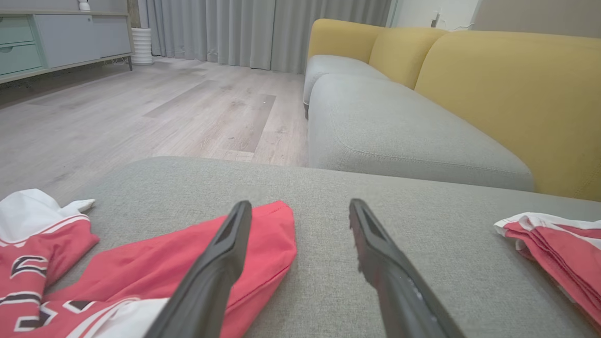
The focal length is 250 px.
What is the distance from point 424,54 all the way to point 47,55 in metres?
2.390

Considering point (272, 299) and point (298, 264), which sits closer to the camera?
point (272, 299)

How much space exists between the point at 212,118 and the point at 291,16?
237.9 cm

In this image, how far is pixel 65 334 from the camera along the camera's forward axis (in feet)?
0.417

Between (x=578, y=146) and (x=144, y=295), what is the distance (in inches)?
35.87

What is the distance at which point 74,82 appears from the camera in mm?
1947

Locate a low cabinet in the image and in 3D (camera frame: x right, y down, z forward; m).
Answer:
(30,45), at (-1.662, -0.765, 1.479)

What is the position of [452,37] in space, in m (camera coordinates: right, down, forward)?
(0.764, -0.661, 1.285)

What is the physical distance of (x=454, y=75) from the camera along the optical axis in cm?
116.5

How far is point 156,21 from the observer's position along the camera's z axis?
129.82 inches

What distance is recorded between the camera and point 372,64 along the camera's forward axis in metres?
2.473

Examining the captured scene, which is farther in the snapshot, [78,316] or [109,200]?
[109,200]

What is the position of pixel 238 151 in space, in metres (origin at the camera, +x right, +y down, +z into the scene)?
(-0.309, -0.087, 1.263)

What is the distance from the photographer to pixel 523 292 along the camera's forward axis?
0.732ft

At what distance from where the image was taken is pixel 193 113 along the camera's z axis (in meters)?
1.664

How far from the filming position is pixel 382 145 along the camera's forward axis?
2.061 feet

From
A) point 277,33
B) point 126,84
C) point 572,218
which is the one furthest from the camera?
point 277,33

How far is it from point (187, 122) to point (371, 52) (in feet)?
6.484
